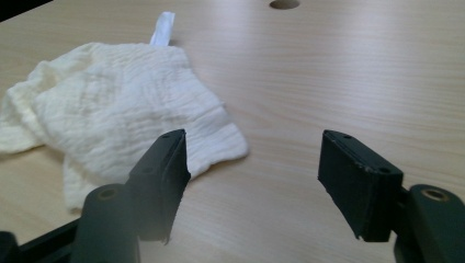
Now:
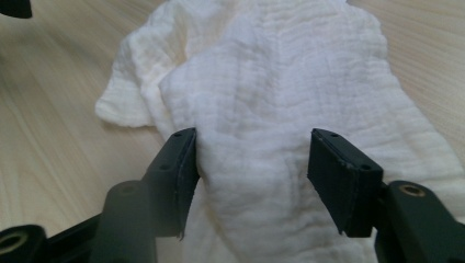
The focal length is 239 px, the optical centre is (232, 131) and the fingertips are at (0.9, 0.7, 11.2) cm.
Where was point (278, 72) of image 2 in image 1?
[120, 87]
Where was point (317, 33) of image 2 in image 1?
[146, 63]
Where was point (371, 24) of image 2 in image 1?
[178, 52]
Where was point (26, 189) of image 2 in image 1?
out of view
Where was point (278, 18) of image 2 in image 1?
[121, 60]
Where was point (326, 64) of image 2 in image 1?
[150, 75]
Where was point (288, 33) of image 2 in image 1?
[129, 67]
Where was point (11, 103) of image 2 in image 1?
out of view
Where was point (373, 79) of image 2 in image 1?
[181, 78]
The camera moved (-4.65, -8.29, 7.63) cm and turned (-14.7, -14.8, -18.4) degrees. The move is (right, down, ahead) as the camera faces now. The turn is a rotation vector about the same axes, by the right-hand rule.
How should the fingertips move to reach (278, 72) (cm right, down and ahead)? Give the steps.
Same point in image 1: (120, 87)
Lens distortion: small
Without the rotation = (120, 87) rotated by (14.7, 14.8, 18.4) degrees = (210, 1)
Parallax in y = 1 − 72 = -71 px
Pixels from centre = 1 − 131 = -130 px
Depth = (focal length × move down − pixels from centre × move ahead) / parallax = (239 × (-8.29) − (-130) × 7.63) / (-71) = (-1981.31 − (-991.9)) / (-71) = -989.41 / (-71) = 13.9 cm
Right of the camera = (x − centre x) × depth / focal length = (278 − 232) × 13.9 / 239 = 2.7 cm
Down from the camera = (y − centre y) × depth / focal length = (72 − 131) × 13.9 / 239 = -3.4 cm
Offset = (right, down, depth) − fingertips = (2.7, -3.4, 13.9) − (0.9, 0.7, 11.2) = (1.8, -4.1, 2.7) cm
If I closed now, would that point be between the fingertips? no
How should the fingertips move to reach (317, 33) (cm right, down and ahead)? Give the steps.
Same point in image 1: (146, 63)
Lens distortion: small
Without the rotation = (146, 63) rotated by (14.7, 14.8, 18.4) degrees = (242, -21)
Parallax in x = 242 − 317 = -75 px
Pixels from centre = 242 − 232 = 10 px
Depth = (focal length × move right − pixels from centre × move ahead) / parallax = (239 × (-4.65) − 10 × 7.63) / (-75) = (-1111.35 − 76.3) / (-75) = -1187.65 / (-75) = 15.8 cm
Right of the camera = (x − centre x) × depth / focal length = (317 − 232) × 15.8 / 239 = 5.6 cm
Down from the camera = (y − centre y) × depth / focal length = (33 − 131) × 15.8 / 239 = -6.5 cm
Offset = (right, down, depth) − fingertips = (5.6, -6.5, 15.8) − (0.9, 0.7, 11.2) = (4.7, -7.2, 4.6) cm
If I closed now, would that point be between the fingertips? no
